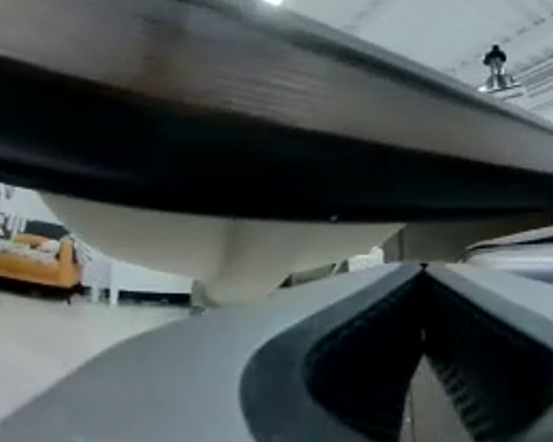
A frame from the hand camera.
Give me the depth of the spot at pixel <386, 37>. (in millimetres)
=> 3345
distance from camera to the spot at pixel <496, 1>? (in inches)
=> 89.4
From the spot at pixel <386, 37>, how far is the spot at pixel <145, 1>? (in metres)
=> 4.068
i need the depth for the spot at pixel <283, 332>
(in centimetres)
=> 8.2
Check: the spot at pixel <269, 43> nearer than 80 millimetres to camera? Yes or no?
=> No
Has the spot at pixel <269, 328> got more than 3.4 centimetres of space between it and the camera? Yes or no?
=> Yes
